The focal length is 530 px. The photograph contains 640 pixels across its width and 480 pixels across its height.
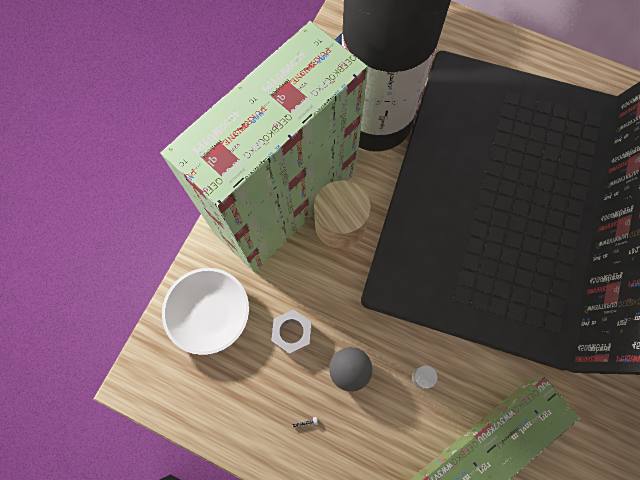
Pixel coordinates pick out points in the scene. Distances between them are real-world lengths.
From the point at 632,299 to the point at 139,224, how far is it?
1.043 meters

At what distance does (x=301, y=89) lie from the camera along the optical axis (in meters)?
0.408

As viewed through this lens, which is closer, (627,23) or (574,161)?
(574,161)

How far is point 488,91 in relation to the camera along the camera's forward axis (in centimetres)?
62.4

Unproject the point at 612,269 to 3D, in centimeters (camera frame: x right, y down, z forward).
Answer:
(28.7, 2.9, 51.9)

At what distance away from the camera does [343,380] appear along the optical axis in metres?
0.504

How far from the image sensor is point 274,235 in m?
0.535

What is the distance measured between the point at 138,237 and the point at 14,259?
287 mm

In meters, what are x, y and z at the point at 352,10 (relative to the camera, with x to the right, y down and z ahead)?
(0.026, -0.184, 0.425)

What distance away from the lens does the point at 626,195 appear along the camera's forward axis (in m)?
0.540

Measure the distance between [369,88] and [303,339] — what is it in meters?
0.254

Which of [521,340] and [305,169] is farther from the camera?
[521,340]

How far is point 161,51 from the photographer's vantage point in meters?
1.381

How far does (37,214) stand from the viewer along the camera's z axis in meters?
1.252

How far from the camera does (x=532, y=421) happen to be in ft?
1.613

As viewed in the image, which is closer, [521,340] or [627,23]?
[521,340]

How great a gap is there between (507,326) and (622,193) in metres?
0.182
